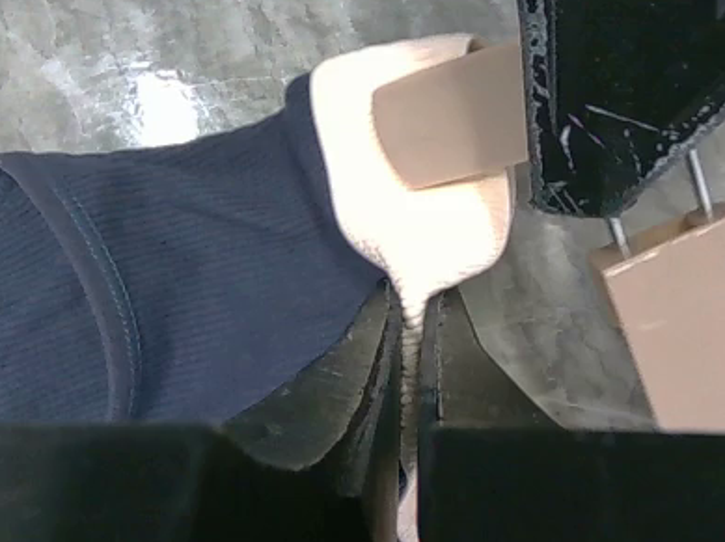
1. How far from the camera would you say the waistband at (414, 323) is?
Approximately 12.0 centimeters.
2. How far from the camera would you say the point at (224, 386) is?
Approximately 18.2 centimeters.
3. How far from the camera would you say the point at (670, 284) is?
Approximately 12.2 centimeters.
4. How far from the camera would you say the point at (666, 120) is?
Approximately 8.9 centimeters.
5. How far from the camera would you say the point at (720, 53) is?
Approximately 8.2 centimeters.
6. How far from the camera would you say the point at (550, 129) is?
Approximately 9.8 centimeters.
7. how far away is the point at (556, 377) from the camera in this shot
Approximately 18.9 centimeters.
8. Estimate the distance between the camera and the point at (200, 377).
Approximately 18.2 centimeters.
